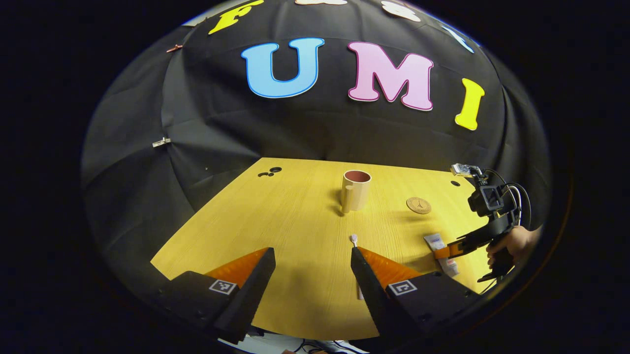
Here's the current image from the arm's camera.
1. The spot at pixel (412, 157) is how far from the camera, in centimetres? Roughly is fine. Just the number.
66
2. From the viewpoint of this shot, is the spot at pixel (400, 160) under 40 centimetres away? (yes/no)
No.
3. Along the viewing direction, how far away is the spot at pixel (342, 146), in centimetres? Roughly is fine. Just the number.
70
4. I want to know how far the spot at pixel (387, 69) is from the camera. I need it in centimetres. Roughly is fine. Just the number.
42
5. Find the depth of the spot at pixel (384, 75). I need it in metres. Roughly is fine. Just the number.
0.44
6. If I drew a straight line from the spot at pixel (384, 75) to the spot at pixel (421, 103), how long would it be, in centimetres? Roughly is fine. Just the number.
21
